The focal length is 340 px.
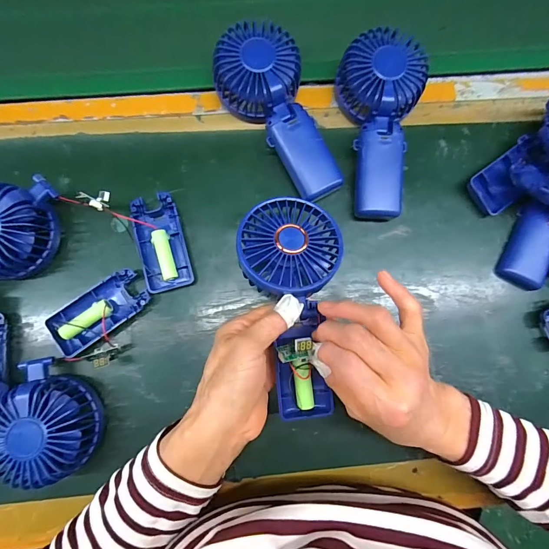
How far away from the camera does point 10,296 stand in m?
0.336

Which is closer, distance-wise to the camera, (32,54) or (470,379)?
(470,379)

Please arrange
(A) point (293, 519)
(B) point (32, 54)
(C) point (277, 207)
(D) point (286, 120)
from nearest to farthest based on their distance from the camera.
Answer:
(A) point (293, 519) < (C) point (277, 207) < (D) point (286, 120) < (B) point (32, 54)

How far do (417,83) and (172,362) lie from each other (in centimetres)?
35.2

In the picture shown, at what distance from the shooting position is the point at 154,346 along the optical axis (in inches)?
12.78

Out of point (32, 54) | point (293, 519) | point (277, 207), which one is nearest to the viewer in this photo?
point (293, 519)

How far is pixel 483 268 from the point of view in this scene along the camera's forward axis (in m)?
0.344

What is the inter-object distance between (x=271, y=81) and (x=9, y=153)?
0.274 metres

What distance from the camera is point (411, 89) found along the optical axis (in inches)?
12.58

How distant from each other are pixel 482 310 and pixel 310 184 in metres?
0.212

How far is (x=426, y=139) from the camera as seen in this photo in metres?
0.359

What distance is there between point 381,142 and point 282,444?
299 mm

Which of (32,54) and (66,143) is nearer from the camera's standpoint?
(66,143)

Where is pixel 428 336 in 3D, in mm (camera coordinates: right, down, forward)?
(151, 61, 332)

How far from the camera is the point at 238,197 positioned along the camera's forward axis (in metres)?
0.349

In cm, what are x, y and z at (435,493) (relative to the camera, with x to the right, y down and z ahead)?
(14.8, 20.1, 31.1)

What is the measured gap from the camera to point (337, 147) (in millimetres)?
357

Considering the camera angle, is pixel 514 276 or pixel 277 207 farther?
pixel 514 276

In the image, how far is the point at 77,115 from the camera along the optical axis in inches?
13.86

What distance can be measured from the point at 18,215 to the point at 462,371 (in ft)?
1.435

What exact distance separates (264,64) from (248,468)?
37.8 cm

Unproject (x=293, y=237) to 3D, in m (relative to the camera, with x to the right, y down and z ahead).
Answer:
(0.016, -0.030, 0.275)

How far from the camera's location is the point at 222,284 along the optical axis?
1.095 ft
